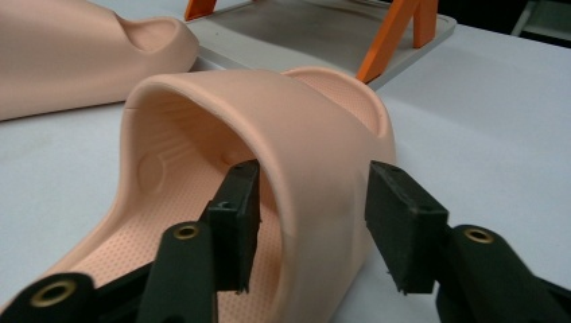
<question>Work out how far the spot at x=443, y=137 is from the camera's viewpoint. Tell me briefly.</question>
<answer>Somewhere near 20.5 cm.</answer>
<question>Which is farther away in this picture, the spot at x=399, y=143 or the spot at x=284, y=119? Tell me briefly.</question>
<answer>Looks like the spot at x=399, y=143.</answer>
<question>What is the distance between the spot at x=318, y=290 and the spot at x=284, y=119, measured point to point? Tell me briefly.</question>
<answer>Just about 4.9 cm.</answer>
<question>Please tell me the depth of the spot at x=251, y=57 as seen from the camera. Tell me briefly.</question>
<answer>I'd estimate 27.8 cm.</answer>
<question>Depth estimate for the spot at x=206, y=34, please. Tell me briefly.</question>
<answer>32.1 cm.</answer>
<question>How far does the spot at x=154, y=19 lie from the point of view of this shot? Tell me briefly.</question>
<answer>Roughly 24.8 cm.</answer>
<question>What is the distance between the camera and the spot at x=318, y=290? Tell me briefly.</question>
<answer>8.1 cm.</answer>
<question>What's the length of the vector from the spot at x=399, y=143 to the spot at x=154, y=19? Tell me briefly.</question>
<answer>My estimate is 22.4 cm.</answer>
